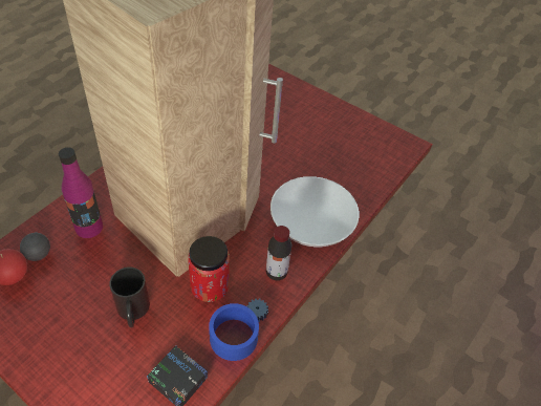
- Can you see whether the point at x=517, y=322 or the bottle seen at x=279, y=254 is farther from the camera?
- My answer is the point at x=517, y=322.
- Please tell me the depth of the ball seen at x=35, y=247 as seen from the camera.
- Roughly 107.8 centimeters from the viewpoint.
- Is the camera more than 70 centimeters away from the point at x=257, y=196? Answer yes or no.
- yes
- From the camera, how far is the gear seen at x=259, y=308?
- 106.3 centimeters or so.
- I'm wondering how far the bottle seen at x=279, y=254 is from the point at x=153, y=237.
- They're about 25.9 centimeters apart.
